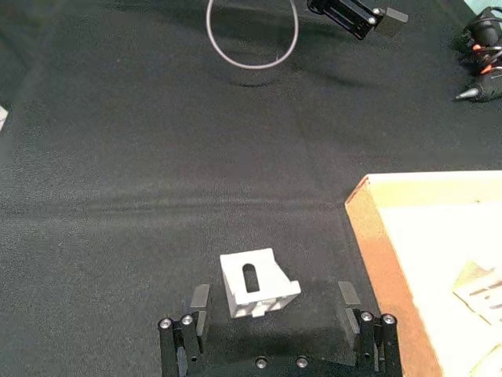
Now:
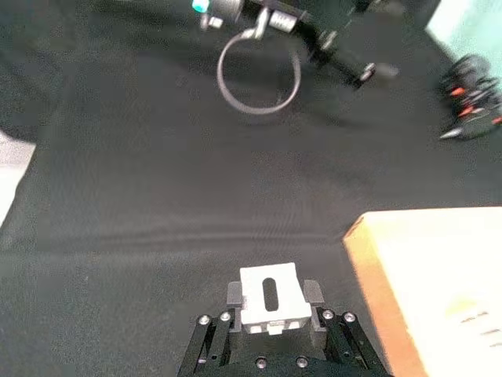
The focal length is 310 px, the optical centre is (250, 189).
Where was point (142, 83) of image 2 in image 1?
[127, 39]
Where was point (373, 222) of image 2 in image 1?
[378, 185]
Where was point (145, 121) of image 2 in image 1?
[130, 79]
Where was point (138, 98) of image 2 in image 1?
[123, 55]
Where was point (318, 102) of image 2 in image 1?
[320, 60]
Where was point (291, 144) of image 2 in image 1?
[289, 104]
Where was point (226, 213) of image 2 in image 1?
[215, 176]
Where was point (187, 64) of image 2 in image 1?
[177, 19]
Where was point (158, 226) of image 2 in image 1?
[140, 190]
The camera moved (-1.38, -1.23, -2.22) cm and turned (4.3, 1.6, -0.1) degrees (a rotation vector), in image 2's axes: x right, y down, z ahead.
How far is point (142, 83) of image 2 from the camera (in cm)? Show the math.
Same point in image 1: (127, 39)
Lens distortion: small
Without the rotation = (127, 39) rotated by (-4.3, -1.6, 0.1) degrees = (121, 65)
Shift in x = 121 - 142 = -21 px
Pixels from centre = 121 - 250 = -129 px
Depth = (focal length · move right - pixels from centre · move ahead) / shift = (310 · (-1.38) - (-129) · (-2.22)) / (-21) = (-427.8 - 286.38) / (-21) = -714.18 / (-21) = 34.0 cm
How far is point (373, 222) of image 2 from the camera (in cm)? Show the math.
Same point in image 1: (378, 185)
Lens distortion: small
Without the rotation = (378, 185) rotated by (-4.3, -1.6, 0.1) degrees = (368, 208)
Shift in y = 208 - 222 = -14 px
Pixels from centre = 208 - 189 = 19 px
Depth = (focal length · move down - pixels from centre · move ahead) / shift = (310 · (-1.23) - 19 · (-2.22)) / (-14) = (-381.3 - (-42.18)) / (-14) = -339.12 / (-14) = 24.2 cm
